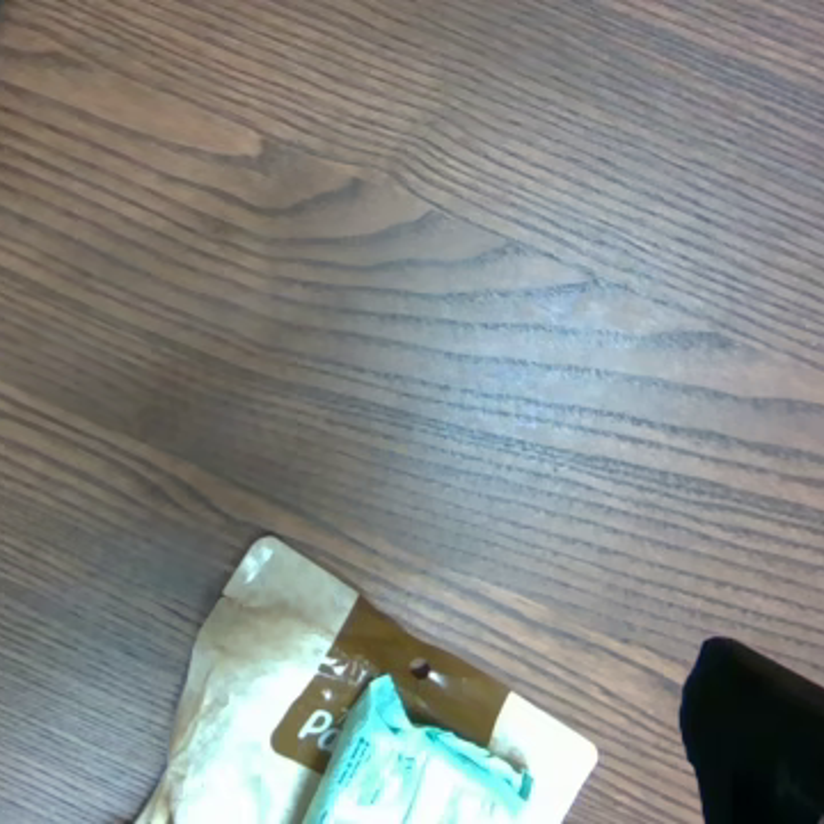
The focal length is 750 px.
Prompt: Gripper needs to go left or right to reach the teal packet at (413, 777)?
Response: right

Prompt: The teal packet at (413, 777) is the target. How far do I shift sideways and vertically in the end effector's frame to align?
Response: 3.7 cm to the right and 14.6 cm down

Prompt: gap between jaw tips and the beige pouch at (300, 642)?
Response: 17.5 cm

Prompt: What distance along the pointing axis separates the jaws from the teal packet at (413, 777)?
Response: 9.9 cm

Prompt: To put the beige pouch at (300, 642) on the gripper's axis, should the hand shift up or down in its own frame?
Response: down

